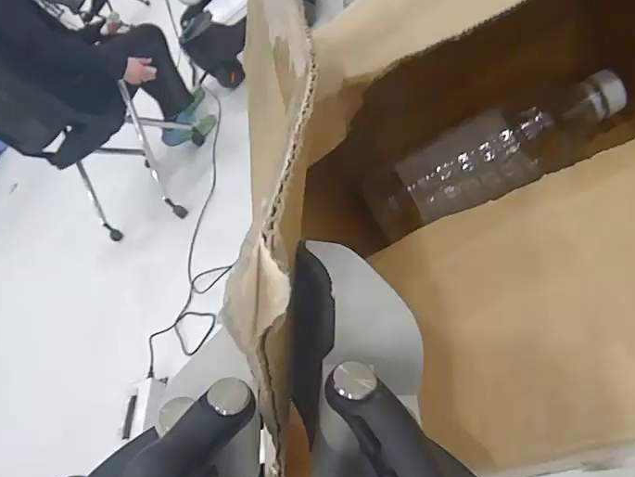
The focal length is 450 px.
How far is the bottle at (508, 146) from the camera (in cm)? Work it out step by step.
True size ≈ 18.9 cm
Edge pixels: (370, 209), (625, 93)
Size in pixels = √((625 - 370)² + (209 - 93)²) = 280 px
Distance from the camera = focal length · true size / size in pixels = 450 · 18.9 / 280 = 30.4 cm
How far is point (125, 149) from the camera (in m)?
2.53
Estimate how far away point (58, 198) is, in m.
3.04
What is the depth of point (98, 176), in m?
2.79
